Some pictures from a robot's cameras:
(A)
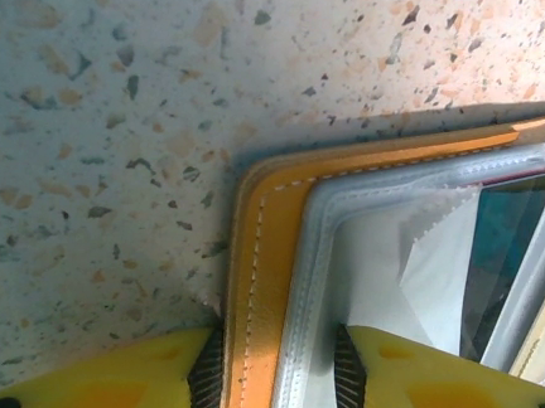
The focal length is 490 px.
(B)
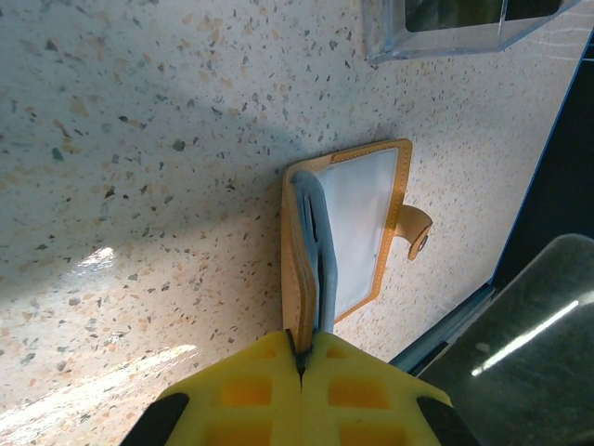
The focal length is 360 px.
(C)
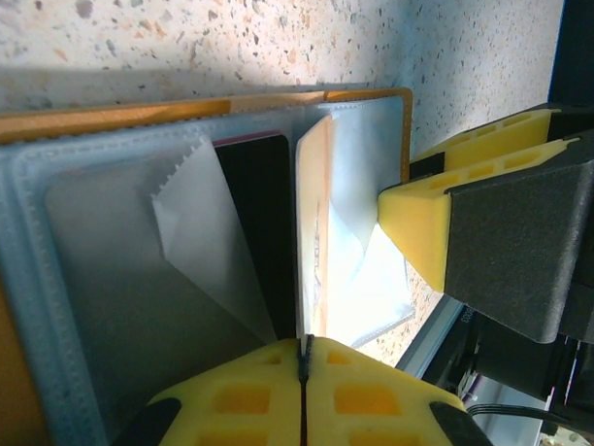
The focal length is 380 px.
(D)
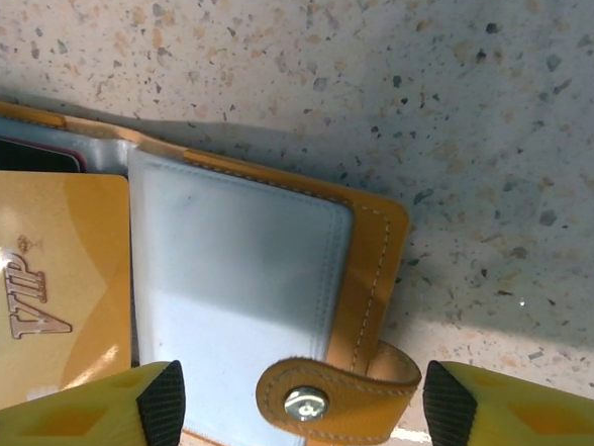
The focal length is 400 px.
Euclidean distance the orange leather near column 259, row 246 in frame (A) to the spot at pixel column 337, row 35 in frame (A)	0.034 meters.
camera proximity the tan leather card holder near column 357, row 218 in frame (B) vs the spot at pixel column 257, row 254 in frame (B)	The spot at pixel column 257, row 254 in frame (B).
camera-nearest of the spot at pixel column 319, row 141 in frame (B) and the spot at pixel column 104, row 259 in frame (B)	The spot at pixel column 104, row 259 in frame (B).
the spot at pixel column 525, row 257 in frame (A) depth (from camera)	0.110 meters.
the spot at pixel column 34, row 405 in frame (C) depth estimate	0.067 meters.
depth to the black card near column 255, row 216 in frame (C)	0.100 meters.
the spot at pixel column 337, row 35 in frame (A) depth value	0.071 meters.
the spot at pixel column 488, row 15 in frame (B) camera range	0.126 meters.
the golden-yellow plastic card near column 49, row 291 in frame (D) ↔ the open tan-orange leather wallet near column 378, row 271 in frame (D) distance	0.093 meters.
